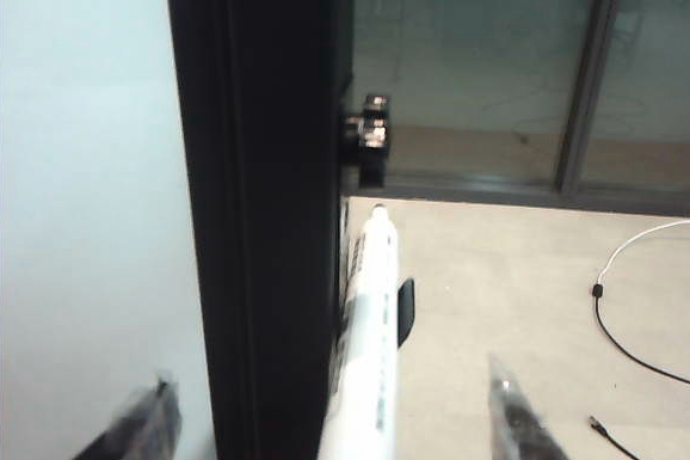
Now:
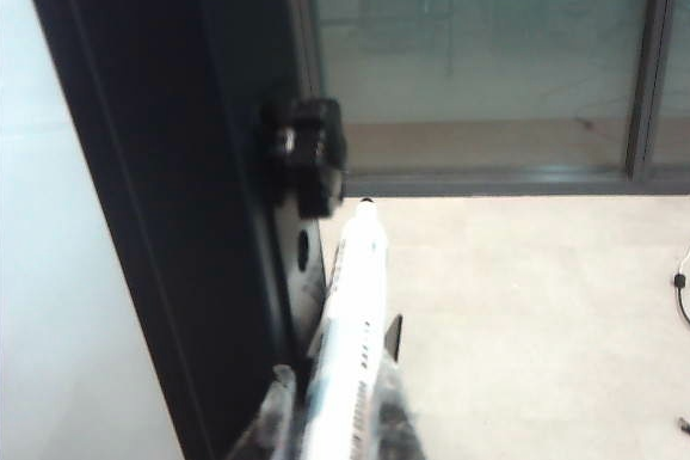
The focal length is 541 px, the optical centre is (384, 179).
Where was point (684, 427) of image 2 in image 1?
[594, 424]
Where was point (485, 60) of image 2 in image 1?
[434, 68]
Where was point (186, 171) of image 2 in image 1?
[287, 143]
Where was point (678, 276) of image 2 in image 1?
[596, 286]
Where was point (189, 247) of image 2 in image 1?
[274, 205]
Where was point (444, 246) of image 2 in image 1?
hidden
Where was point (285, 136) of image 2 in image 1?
[356, 123]
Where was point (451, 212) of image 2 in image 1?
[391, 213]
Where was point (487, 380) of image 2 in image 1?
[416, 376]
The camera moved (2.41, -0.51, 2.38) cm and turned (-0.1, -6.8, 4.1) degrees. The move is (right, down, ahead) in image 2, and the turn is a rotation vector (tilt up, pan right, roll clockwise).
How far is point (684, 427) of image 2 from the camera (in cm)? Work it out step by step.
Same point in image 1: (594, 424)
Lens distortion: small
With the camera's turn undone = (594, 424) rotated by (0.1, 6.8, -4.1) degrees = (690, 418)
Disparity in y = 418 - 427 = -9 px, too small to triangulate
Depth: about 102.8 cm
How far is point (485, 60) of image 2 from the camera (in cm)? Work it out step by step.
Same point in image 1: (434, 68)
Lens distortion: small
With the camera's turn undone = (434, 68) rotated by (0.1, 6.8, -4.1) degrees = (491, 59)
Disparity in x = 491 - 485 = 6 px, too small to triangulate
Depth: about 168.7 cm
